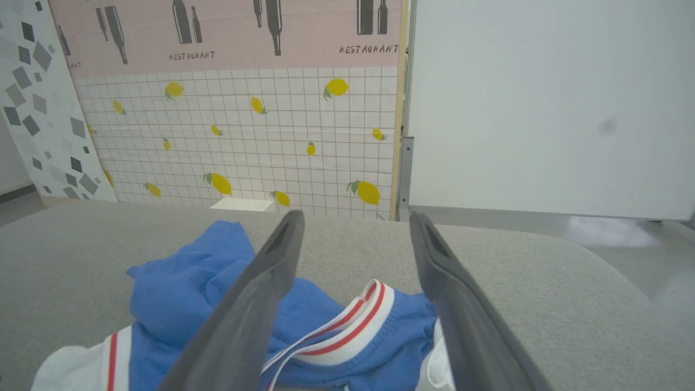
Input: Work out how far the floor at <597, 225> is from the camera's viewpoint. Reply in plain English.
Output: Roughly 104.2 centimeters from the viewpoint.
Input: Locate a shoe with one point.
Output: I'd need a view that shows the shoe, and this one doesn't.
